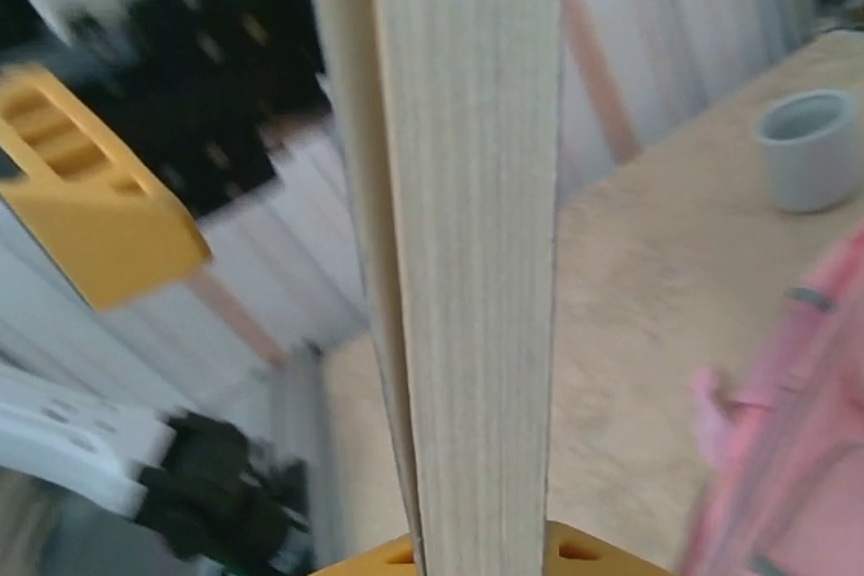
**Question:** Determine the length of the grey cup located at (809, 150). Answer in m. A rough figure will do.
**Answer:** 0.10 m.

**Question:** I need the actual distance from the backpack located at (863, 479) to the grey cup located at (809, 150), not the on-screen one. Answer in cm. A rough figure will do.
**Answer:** 28 cm.

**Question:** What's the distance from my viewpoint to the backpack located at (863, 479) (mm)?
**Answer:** 281 mm.

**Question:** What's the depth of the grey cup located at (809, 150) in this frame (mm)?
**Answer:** 457 mm.

